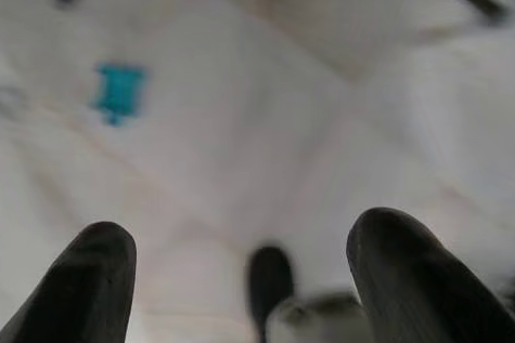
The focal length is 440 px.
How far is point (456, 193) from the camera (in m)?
0.609
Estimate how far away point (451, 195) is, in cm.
60.9
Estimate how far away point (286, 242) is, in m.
0.628
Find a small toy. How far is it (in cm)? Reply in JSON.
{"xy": [118, 92], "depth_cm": 63.1}
